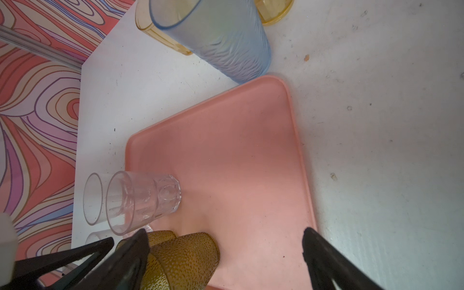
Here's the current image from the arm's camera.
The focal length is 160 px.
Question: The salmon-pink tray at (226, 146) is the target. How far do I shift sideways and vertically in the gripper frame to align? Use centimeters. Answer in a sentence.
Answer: Shift 0.1 centimetres right and 2.8 centimetres down.

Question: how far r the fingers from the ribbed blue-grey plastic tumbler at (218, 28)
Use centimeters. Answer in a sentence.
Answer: It measures 14.8 centimetres.

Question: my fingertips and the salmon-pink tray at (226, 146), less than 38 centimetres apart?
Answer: yes

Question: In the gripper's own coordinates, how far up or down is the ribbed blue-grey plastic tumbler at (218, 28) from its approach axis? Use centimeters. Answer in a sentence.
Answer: Move the gripper 10.8 centimetres up.

